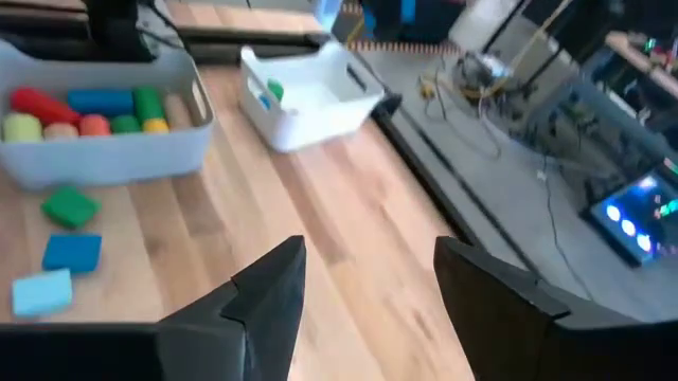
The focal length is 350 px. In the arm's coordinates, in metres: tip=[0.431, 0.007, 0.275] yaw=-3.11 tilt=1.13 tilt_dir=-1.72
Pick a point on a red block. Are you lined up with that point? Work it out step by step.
Red block: at (32, 102)
Spot straight below the gripper: below the picture
Gap right in the picture ≈ -0.276 m
Gap up in the picture ≈ 0.249 m
Picture right, in the arm's axes = (cos(yaw), sin(yaw)) = (cos(-3.11), sin(-3.11)) = (-1.000, -0.032)
Picture up, in the arm's axes = (-sin(yaw), cos(yaw)) = (0.032, -1.000)
Move = gap right × picture right + gap up × picture up = -0.276 × (-1.000, -0.032) + 0.249 × (0.032, -1.000) = (0.284, -0.240) m
Goal = tip + move = (0.431, 0.007) + (0.284, -0.240) = (0.715, -0.233) m
Length of the move = √(0.284² + (-0.240)²) = 0.372 m
Lined up (within 0.02 m)? 0.372 ≥ 0.02, so no
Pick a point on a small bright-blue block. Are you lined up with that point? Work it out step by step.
Small bright-blue block: at (74, 250)
Spot straight below the gripper: below the picture
Gap right in the picture ≈ -0.177 m
Gap up in the picture ≈ 0.107 m
Picture right, in the arm's axes = (cos(yaw), sin(yaw)) = (cos(-3.11), sin(-3.11)) = (-1.000, -0.032)
Picture up, in the arm's axes = (-sin(yaw), cos(yaw)) = (0.032, -1.000)
Move = gap right × picture right + gap up × picture up = -0.177 × (-1.000, -0.032) + 0.107 × (0.032, -1.000) = (0.180, -0.101) m
Goal = tip + move = (0.431, 0.007) + (0.180, -0.101) = (0.611, -0.094) m
Length of the move = √(0.180² + (-0.101)²) = 0.206 m
Lined up (within 0.02 m)? 0.206 ≥ 0.02, so no
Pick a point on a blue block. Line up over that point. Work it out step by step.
Blue block: at (40, 291)
Spot straight below the gripper: below the picture
Gap right in the picture ≈ -0.184 m
Gap up in the picture ≈ 0.068 m
Picture right, in the arm's axes = (cos(yaw), sin(yaw)) = (cos(-3.11), sin(-3.11)) = (-1.000, -0.032)
Picture up, in the arm's axes = (-sin(yaw), cos(yaw)) = (0.032, -1.000)
Move = gap right × picture right + gap up × picture up = -0.184 × (-1.000, -0.032) + 0.068 × (0.032, -1.000) = (0.186, -0.062) m
Goal = tip + move = (0.431, 0.007) + (0.186, -0.062) = (0.617, -0.055) m
Length of the move = √(0.186² + (-0.062)²) = 0.196 m
Lined up before moving (within 0.02 m)? 0.196 ≥ 0.02, so no
